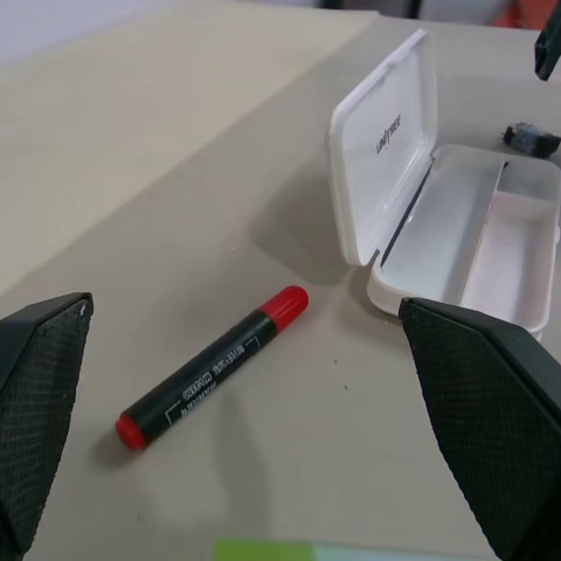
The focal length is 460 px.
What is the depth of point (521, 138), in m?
0.359
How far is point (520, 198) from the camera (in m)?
0.287
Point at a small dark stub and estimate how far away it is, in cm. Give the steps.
Pixel: (532, 139)
Opposite edges: (506, 130), (554, 151)
Apparent size = √((554 − 506)² + (151 − 130)²) = 52 px
Physical size ≈ 3.8 cm
Distance = focal length × physical size ÷ apparent size = 460 × 3.8 ÷ 52 = 33.6 cm
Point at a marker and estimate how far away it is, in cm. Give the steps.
Pixel: (214, 366)
Opposite edges: (202, 351), (224, 378)
Apparent size = √((224 − 202)² + (378 − 351)²) = 35 px
Physical size ≈ 1.6 cm
Distance = focal length × physical size ÷ apparent size = 460 × 1.6 ÷ 35 = 21.0 cm
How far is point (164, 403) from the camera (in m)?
0.193
